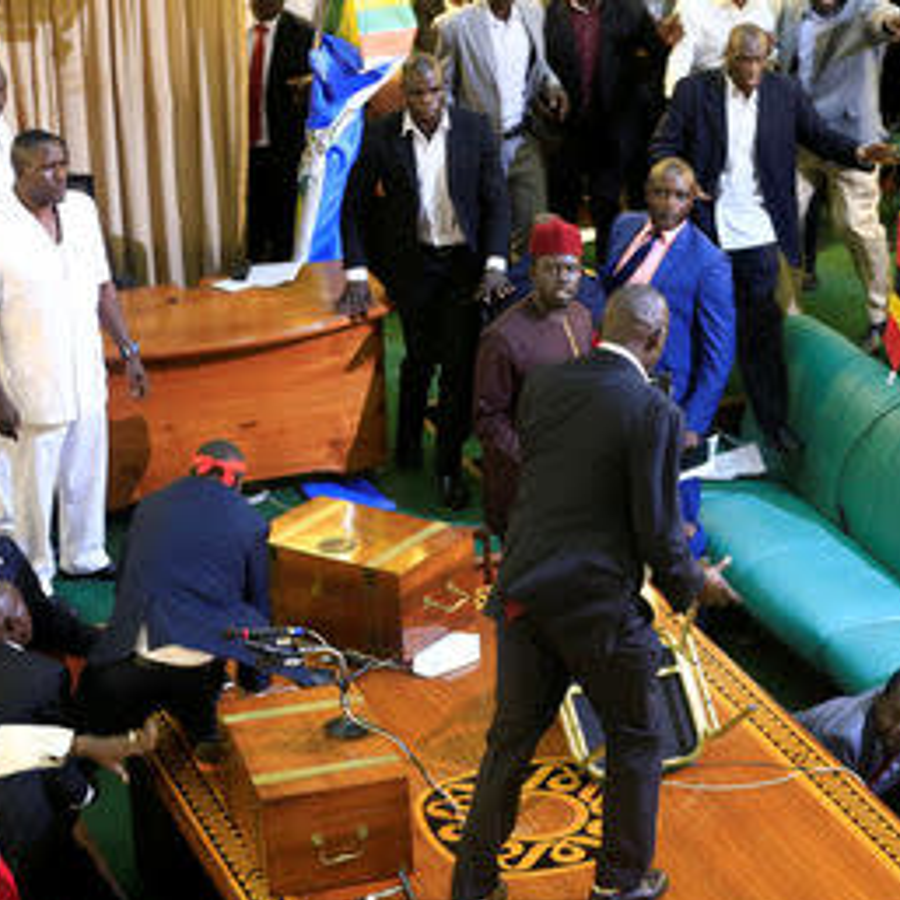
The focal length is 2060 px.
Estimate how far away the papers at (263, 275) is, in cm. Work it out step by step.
Edge pixels: (213, 283), (298, 274)
Real size across the view ≈ 35.2 cm
Size in the image = √((298 − 213)² + (283 − 274)²) = 85 px
Depth = focal length × real size ÷ size in the image = 2060 × 35.2 ÷ 85 = 853.1 cm
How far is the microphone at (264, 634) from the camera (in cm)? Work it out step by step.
Edge pixels: (226, 634), (310, 634)
Real size across the view ≈ 21.2 cm
Size in the image = 310 − 226 = 84 px
Depth = focal length × real size ÷ size in the image = 2060 × 21.2 ÷ 84 = 519.9 cm
